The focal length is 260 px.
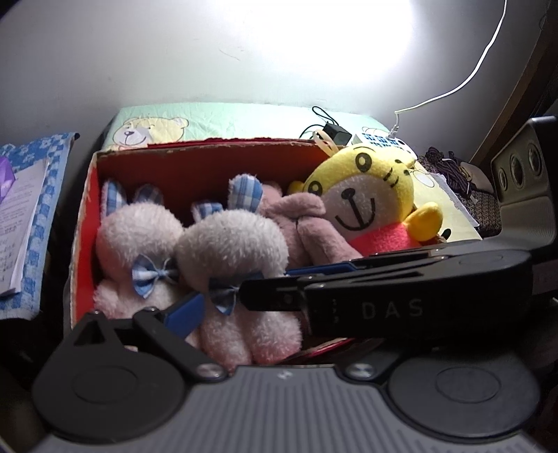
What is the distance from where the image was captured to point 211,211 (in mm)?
227

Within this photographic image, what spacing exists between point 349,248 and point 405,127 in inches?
35.20

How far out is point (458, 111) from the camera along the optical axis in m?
0.896

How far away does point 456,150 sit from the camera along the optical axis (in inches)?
44.03

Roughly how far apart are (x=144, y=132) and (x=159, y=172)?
299mm

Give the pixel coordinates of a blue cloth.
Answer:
(42,224)

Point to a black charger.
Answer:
(337, 133)

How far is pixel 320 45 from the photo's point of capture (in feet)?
1.785

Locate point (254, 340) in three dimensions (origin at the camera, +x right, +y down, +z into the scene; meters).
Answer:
(-0.021, 0.072, 0.158)

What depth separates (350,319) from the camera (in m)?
0.081

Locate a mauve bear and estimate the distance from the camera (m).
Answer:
(307, 222), 0.216 m

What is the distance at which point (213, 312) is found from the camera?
0.161 metres

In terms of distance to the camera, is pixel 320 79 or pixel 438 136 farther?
pixel 438 136

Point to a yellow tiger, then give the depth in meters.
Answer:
(377,187), 0.216 meters

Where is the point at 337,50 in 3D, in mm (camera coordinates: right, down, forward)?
(134, -487, 565)

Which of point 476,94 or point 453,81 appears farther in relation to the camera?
point 476,94

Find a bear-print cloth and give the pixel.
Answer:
(209, 121)

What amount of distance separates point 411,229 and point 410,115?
2.773ft

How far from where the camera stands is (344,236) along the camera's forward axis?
0.228 metres

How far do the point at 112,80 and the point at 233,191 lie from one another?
1.663 feet

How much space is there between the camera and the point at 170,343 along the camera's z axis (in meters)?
0.071

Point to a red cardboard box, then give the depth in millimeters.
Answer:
[87,215], 141 millimeters

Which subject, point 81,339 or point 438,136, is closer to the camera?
point 81,339
